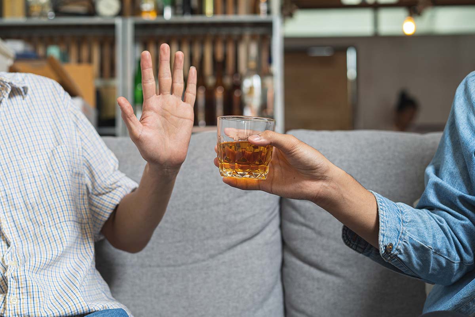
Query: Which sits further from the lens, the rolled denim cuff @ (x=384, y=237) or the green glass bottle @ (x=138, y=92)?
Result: the green glass bottle
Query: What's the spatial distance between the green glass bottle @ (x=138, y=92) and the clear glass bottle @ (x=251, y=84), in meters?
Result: 0.375 meters
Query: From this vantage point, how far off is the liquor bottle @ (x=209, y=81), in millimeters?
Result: 2310 millimeters
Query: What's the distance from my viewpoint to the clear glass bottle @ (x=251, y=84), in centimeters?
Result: 224.3 centimeters
